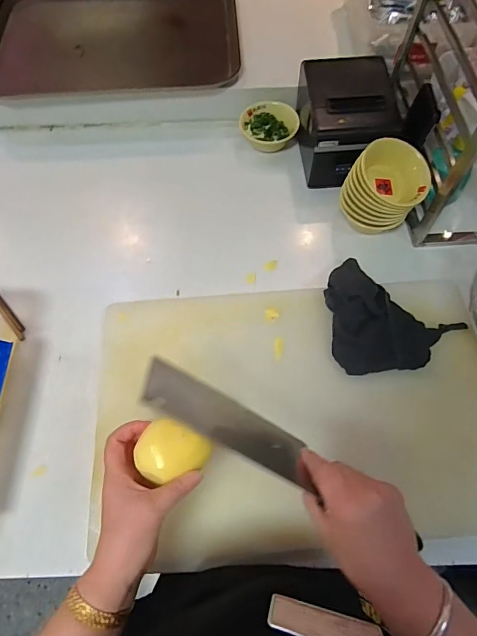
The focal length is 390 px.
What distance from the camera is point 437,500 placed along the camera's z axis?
19.62 inches

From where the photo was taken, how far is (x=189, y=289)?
63.4 cm

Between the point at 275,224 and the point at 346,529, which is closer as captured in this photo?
the point at 346,529

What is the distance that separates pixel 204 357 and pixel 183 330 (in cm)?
5.3

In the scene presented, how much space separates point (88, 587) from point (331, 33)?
96.7cm

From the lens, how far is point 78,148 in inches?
30.28

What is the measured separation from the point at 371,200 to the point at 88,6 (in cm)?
73.5

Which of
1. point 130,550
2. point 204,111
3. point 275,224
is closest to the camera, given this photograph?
point 130,550

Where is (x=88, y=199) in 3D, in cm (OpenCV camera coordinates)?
(-27.9, -22.1, 72.7)

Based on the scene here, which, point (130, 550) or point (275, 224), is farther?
point (275, 224)

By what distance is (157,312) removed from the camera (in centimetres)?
59.9

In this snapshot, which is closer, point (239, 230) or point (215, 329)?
point (215, 329)

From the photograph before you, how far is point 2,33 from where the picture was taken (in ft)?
2.55

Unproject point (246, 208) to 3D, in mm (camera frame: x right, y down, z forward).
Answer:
(15, -200, 712)

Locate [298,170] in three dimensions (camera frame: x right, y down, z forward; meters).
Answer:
(0.111, -0.273, 0.725)

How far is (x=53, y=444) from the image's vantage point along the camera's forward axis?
534mm

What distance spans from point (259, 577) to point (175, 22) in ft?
3.21

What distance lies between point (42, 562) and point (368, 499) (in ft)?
1.34

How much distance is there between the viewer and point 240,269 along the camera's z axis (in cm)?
64.9

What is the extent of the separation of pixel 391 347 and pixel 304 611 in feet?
1.10

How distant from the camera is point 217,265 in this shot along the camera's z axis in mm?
659

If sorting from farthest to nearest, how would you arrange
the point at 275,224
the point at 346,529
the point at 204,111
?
the point at 204,111 > the point at 275,224 > the point at 346,529

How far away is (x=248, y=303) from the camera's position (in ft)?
1.98
